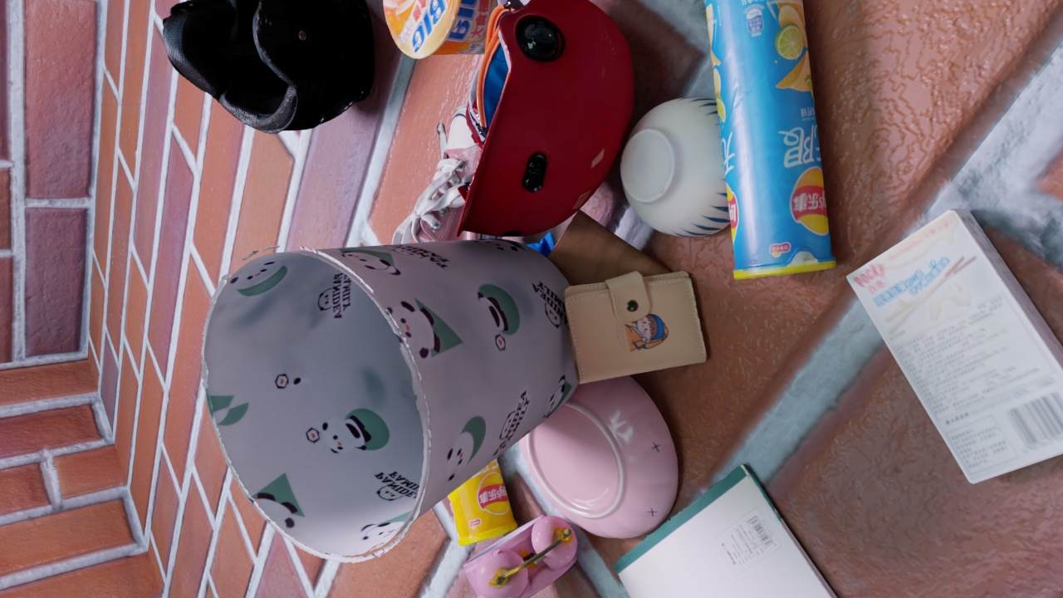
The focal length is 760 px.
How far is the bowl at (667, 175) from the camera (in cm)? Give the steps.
Endpoints: (675, 98), (675, 236)
Actual size ≈ 11.3 cm
Size in pixels = 236 − 98 = 138 px
Depth = focal length × actual size ÷ size in pixels = 760 × 11.3 ÷ 138 = 62.2 cm
